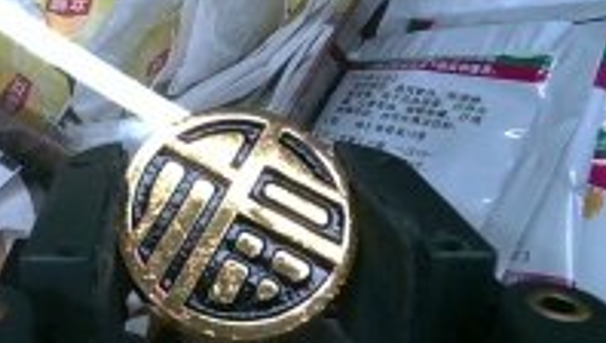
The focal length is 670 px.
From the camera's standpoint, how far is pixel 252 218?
88mm

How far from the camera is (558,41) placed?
16.3cm

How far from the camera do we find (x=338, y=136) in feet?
0.585

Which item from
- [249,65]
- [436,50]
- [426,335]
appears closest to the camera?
[426,335]

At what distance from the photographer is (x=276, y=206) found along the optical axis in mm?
89

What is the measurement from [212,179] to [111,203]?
1.4 centimetres

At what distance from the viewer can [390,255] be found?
81 millimetres

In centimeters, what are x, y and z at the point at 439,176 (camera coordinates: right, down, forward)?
(2.9, 0.1, 15.7)

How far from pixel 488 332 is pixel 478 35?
11.6 cm

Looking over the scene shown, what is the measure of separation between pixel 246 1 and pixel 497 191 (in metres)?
0.072

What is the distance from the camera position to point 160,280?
0.083m

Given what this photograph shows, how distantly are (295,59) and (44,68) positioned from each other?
0.062 metres

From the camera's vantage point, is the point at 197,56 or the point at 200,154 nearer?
the point at 200,154

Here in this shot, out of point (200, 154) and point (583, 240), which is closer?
point (200, 154)

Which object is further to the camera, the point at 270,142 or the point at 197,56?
the point at 197,56

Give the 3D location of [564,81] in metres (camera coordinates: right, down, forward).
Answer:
(0.056, -0.020, 0.158)

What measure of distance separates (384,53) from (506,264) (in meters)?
0.075

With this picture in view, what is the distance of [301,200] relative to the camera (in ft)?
0.293

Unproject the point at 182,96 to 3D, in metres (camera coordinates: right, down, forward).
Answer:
(-0.029, -0.018, 0.155)

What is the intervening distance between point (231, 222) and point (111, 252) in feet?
0.054

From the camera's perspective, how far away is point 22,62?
0.156 m

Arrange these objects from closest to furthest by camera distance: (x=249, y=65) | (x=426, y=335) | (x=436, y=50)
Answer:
(x=426, y=335) → (x=249, y=65) → (x=436, y=50)

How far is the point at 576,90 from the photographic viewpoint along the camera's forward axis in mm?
155
